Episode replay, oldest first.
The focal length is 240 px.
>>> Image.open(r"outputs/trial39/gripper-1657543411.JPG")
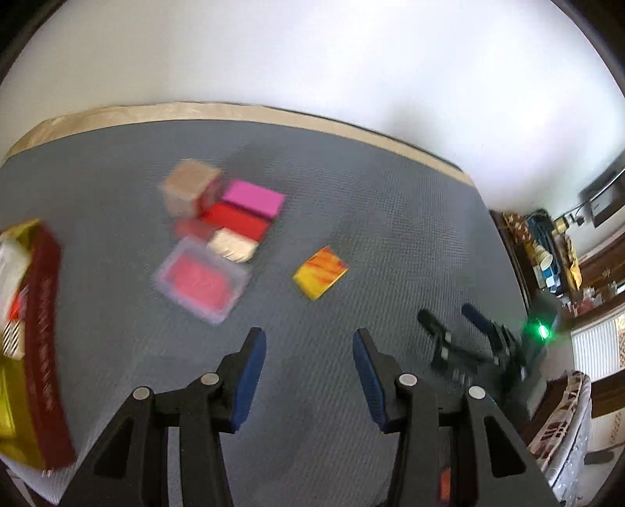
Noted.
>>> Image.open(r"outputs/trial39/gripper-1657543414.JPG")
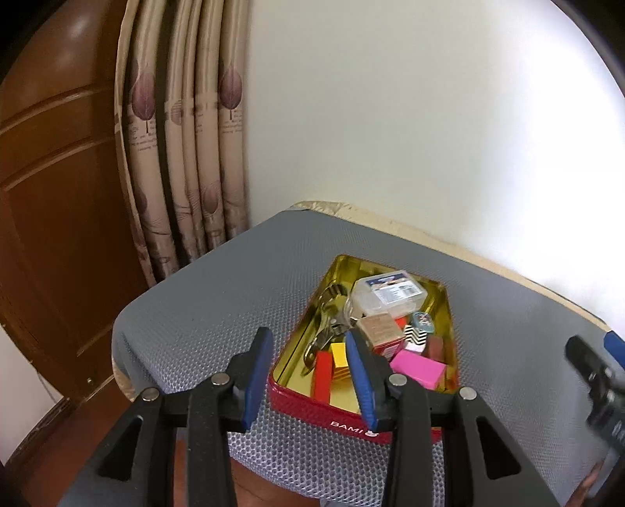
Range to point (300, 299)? ~13.5in
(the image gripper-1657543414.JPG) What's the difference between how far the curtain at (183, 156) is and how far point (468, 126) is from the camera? ~7.0in
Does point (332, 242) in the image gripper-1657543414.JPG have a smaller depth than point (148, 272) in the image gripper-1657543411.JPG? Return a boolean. False
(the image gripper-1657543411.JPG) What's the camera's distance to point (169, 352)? ~6.3in
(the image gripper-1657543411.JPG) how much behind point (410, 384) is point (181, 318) ~4.0in
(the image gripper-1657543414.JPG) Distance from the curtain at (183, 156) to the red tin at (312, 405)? ~27.8in
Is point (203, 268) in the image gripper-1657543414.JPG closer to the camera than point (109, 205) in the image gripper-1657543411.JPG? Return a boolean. False
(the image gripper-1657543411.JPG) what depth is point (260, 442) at ~5.7in
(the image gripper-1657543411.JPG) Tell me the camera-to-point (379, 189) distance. ~11.5in
